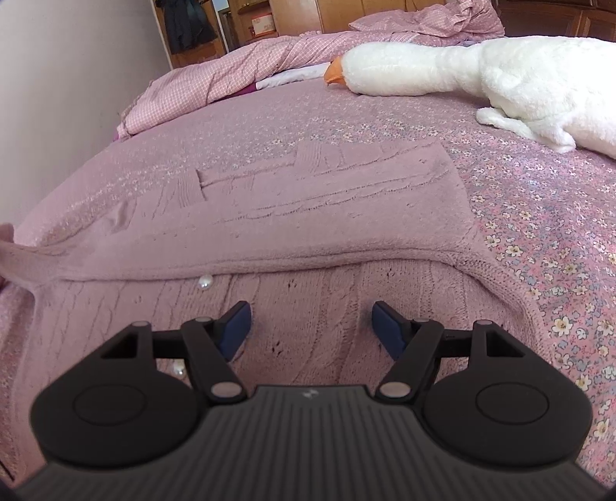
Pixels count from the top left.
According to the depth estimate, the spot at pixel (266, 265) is 8 inches from the camera.
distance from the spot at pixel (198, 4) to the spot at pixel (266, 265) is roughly 132 inches
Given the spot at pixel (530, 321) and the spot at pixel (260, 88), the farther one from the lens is the spot at pixel (260, 88).
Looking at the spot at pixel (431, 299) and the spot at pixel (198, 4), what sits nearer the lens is the spot at pixel (431, 299).
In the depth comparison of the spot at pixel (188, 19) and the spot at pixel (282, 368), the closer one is the spot at pixel (282, 368).
